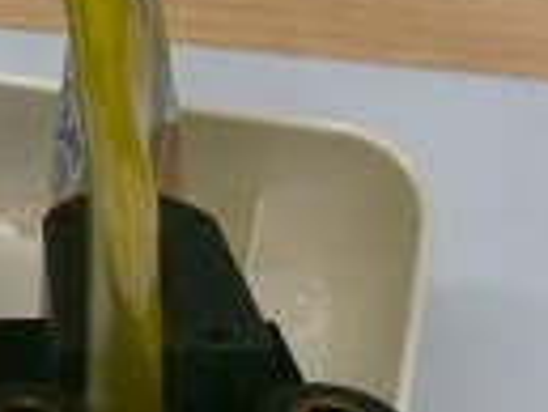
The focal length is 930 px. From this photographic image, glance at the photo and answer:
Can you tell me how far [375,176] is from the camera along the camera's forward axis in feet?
0.813

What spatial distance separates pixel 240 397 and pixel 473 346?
0.248m

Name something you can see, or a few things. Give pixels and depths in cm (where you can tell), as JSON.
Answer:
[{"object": "pouch", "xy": [99, 19]}, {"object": "tray", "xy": [329, 210], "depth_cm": 26.8}]

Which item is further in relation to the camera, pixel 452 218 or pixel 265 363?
pixel 452 218

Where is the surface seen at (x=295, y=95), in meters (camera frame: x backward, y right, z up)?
(-0.350, 0.006, 0.040)

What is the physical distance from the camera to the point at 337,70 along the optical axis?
355mm

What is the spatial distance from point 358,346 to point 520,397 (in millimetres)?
64

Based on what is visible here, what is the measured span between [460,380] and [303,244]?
0.070m

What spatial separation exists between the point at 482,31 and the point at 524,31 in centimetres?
1.6

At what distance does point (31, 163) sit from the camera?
0.281 metres

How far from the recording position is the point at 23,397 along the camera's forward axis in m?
0.074

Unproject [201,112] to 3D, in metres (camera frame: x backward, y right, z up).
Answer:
(-0.242, -0.019, 0.024)

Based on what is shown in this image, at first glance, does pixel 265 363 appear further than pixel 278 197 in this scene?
No

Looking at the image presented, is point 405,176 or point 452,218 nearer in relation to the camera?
point 405,176

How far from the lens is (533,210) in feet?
1.111

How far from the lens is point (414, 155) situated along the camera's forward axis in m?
0.344

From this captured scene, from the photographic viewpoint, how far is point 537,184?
0.342m

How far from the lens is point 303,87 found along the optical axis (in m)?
0.352
